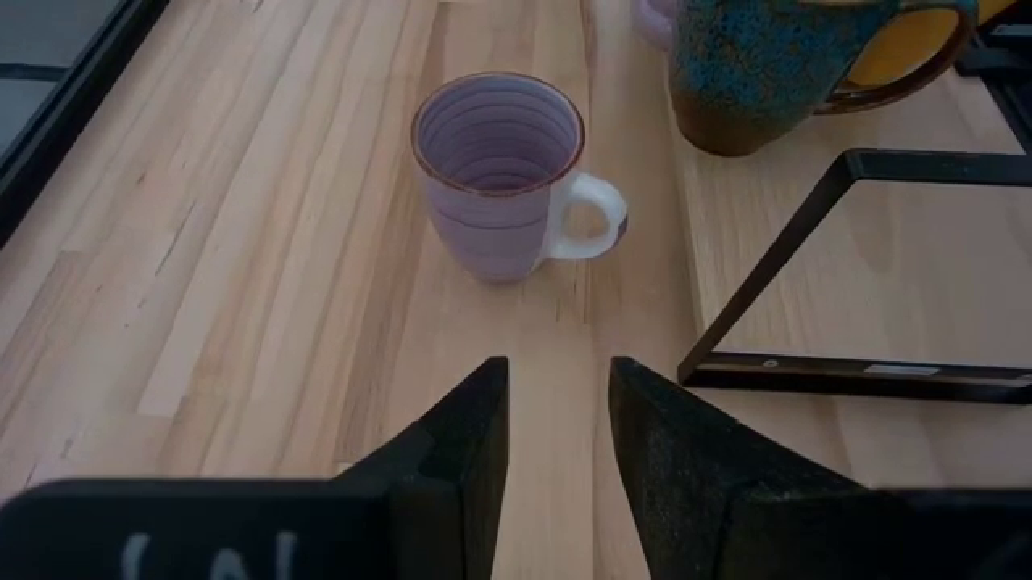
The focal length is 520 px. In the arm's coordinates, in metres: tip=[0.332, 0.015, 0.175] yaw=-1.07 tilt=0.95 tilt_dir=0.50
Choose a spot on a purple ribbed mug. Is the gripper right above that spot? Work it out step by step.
Purple ribbed mug: at (495, 178)
Where the gripper would land: (542, 541)
Gap right in the picture ≈ -0.026 m
Gap up in the picture ≈ 0.186 m
Picture right, in the arm's axes = (cos(yaw), sin(yaw)) = (cos(-1.07), sin(-1.07)) = (0.480, -0.877)
Picture up, in the arm's axes = (-sin(yaw), cos(yaw)) = (0.877, 0.480)
Move = gap right × picture right + gap up × picture up = -0.026 × (0.480, -0.877) + 0.186 × (0.877, 0.480) = (0.151, 0.112) m
New position = tip + move = (0.332, 0.015) + (0.151, 0.112) = (0.483, 0.127) m
Length of the move = √(0.151² + 0.112²) = 0.188 m
Lined up (within 0.02 m)? 0.188 ≥ 0.02, so no
